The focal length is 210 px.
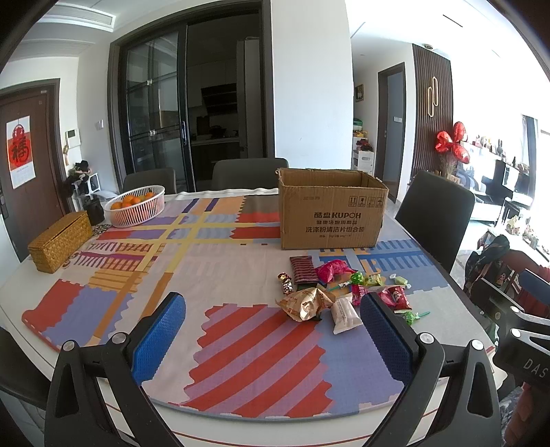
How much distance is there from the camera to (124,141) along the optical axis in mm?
1554

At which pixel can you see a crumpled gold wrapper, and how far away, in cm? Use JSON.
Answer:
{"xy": [305, 303], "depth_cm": 27.7}

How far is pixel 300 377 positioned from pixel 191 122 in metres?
4.268

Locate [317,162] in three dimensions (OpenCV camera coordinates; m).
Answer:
(0.353, -0.560, 1.555)

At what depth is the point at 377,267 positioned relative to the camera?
16.07 inches

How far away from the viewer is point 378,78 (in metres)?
2.552

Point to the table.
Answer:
(127, 419)

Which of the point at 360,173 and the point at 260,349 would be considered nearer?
the point at 260,349

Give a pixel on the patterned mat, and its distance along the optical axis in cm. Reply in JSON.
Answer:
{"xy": [240, 344], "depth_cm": 27.1}

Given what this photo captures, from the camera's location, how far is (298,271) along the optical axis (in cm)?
39.5

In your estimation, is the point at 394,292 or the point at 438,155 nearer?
the point at 394,292

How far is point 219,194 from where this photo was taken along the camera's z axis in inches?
33.45

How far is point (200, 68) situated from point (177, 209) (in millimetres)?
3586

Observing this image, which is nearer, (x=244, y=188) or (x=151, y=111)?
(x=244, y=188)

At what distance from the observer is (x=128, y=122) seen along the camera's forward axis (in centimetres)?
147.7

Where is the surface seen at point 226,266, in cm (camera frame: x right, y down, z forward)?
(-9.6, 6.8, 43.3)

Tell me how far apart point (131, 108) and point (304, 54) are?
1629 mm

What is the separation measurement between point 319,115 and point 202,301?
151.4cm

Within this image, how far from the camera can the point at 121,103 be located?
135.2 centimetres

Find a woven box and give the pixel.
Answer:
(59, 240)

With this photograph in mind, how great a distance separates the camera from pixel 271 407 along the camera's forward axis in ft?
0.611
